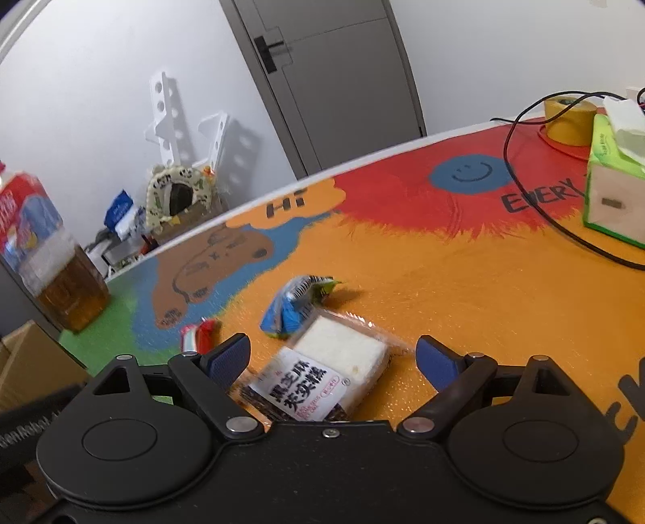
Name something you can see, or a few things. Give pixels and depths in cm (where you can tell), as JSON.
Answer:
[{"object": "table", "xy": [444, 258], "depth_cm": 20.6}, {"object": "tissue box", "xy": [613, 186]}, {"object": "tape roll", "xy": [569, 119], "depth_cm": 24.3}]

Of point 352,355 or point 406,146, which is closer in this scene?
point 352,355

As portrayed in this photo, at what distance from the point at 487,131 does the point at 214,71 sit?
153.9 centimetres

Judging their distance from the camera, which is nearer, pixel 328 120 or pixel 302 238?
pixel 302 238

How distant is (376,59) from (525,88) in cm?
98.3

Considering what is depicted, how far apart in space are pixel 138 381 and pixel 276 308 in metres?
0.121

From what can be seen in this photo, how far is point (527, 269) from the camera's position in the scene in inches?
6.73

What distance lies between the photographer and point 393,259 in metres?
0.223

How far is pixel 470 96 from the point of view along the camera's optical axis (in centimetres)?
103.9

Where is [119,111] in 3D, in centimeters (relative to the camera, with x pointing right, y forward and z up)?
(-124.5, 127.9, 91.2)

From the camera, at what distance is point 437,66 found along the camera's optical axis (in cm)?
114.8

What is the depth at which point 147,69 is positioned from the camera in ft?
3.880

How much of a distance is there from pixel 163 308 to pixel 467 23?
1.261m

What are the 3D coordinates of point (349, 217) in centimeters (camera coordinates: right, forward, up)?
(1.8, 28.8, 4.7)

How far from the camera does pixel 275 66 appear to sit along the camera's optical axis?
4.420 ft

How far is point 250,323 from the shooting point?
0.734ft

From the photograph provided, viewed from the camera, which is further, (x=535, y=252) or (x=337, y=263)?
(x=337, y=263)

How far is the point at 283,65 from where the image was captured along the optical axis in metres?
1.353
